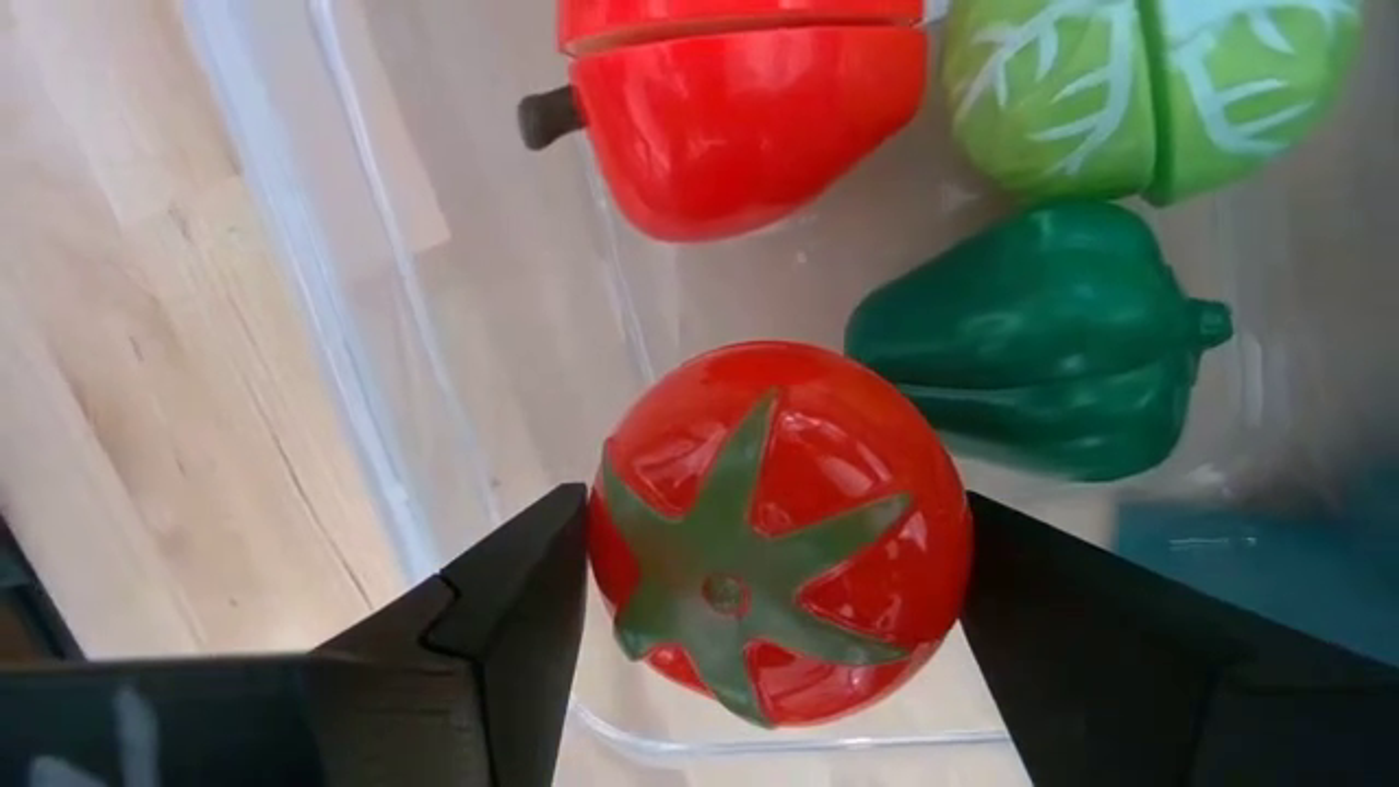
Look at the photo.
Q: Rotate this image 180 degrees: would the red tomato at (779, 517) then appear higher than the green pepper at (1041, 337)?
A: yes
Q: If this photo were rotated 180 degrees, which side of the green pepper at (1041, 337) would the red tomato at (779, 517) be on: left or right?
A: right
Q: Pushing the green pepper at (1041, 337) away from the red tomato at (779, 517): right or left, camera view?
A: right
Q: Reading the picture as a north-up map, is the red tomato at (779, 517) further north than the green pepper at (1041, 337)?
A: no
